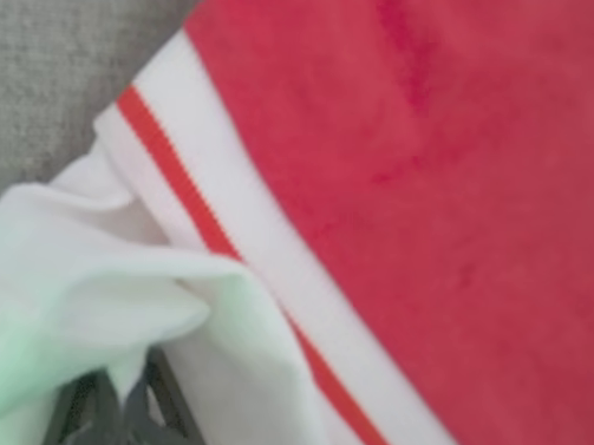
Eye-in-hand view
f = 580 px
Point (84, 85) closer than 10cm to the lens?

yes

I'm checking: point (33, 146) further than 4.2cm from the camera?

yes

Give me the depth of point (25, 161). A rough figure will do.

The camera is 8cm from point (25, 161).

How far is point (12, 157) located from point (138, 21)? A rough figure will do.

Looks like 3cm.

